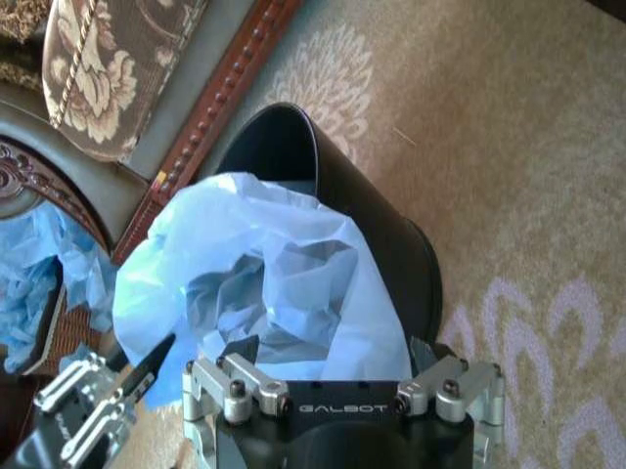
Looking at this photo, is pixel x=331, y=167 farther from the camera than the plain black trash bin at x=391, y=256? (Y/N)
N
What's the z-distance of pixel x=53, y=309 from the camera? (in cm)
126.8 centimeters
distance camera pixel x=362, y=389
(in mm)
139 millimeters
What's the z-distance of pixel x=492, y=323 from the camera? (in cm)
38.9 centimeters
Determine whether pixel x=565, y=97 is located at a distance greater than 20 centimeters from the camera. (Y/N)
Y
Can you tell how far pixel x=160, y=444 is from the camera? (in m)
0.819 meters
